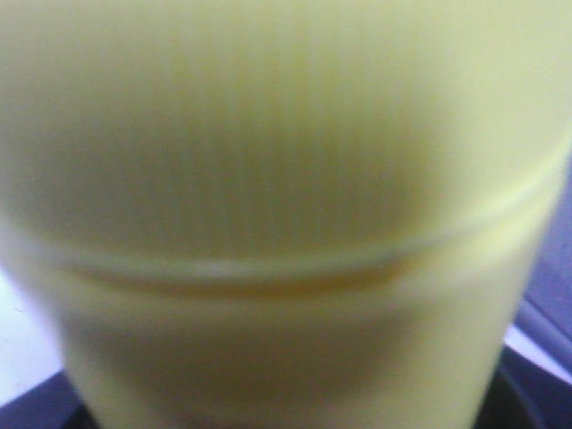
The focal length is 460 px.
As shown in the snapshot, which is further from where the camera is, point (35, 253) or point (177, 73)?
point (35, 253)

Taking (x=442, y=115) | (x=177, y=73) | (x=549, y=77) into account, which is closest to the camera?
(x=177, y=73)

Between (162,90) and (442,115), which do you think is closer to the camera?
(162,90)

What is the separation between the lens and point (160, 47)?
7.2 centimetres

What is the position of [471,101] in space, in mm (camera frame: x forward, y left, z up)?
(103, -41, 25)

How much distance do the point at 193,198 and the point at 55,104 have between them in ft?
0.095

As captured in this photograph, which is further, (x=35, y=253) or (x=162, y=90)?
(x=35, y=253)

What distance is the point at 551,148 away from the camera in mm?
141

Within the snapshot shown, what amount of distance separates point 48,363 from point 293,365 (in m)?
0.156

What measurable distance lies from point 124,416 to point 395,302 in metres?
0.046

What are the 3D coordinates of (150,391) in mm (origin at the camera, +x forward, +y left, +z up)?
(74, 21, -28)

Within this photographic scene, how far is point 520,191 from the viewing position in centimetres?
14.0

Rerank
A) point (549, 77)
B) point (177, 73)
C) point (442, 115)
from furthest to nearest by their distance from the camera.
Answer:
point (549, 77), point (442, 115), point (177, 73)

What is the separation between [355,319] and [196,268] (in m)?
0.037

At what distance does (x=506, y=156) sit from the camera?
129mm

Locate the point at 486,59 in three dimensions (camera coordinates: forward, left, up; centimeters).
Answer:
(10.0, -4.4, 3.4)

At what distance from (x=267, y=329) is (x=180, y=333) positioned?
13mm

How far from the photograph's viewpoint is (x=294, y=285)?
3.11 inches

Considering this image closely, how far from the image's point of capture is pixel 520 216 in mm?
143

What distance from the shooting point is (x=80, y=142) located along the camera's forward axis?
0.080 m

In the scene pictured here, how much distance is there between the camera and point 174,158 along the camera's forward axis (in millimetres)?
77

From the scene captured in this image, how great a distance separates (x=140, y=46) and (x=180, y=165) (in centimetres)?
2.0

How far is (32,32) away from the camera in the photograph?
0.076 m
